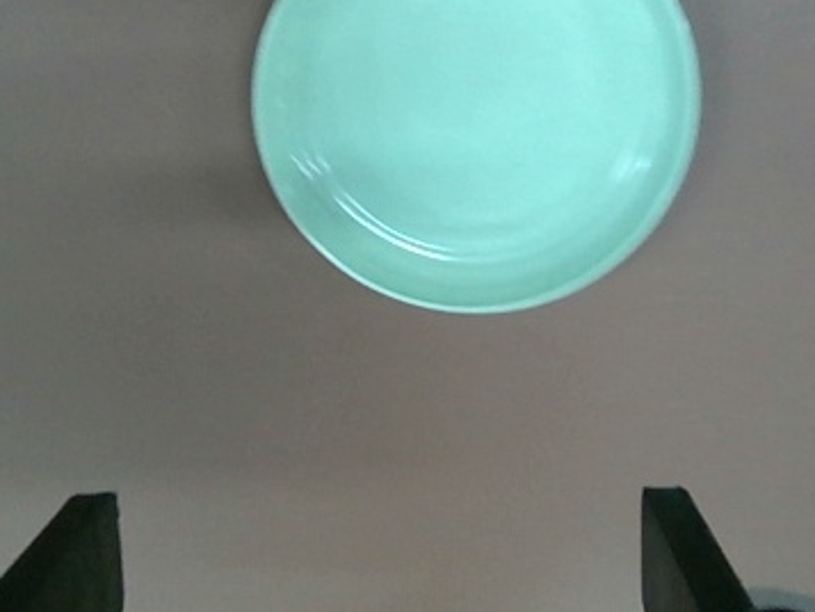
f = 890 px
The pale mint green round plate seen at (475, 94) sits 27.2 cm from the gripper's fingertips.
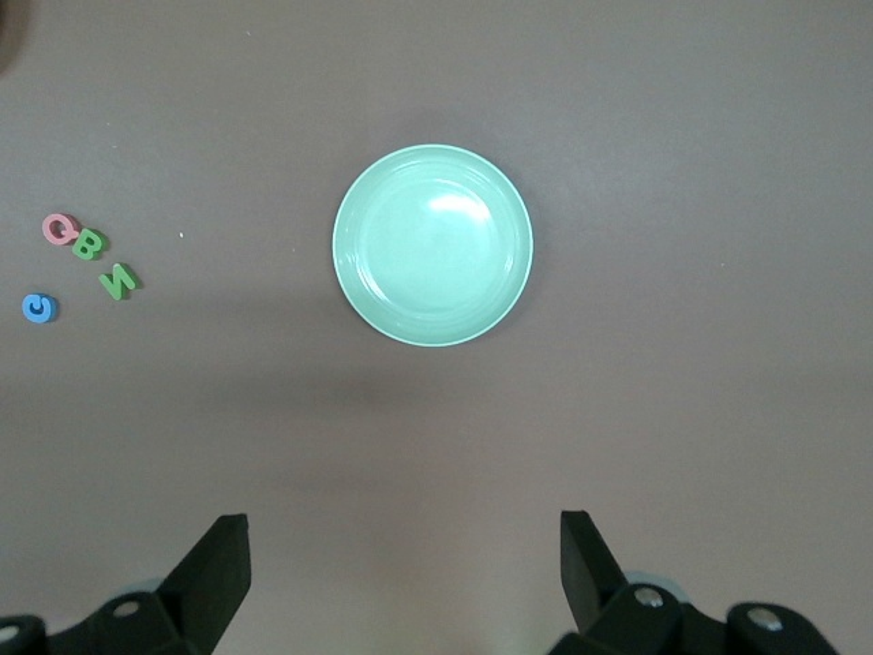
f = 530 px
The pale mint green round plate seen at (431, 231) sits 40.6 cm from the gripper's fingertips.
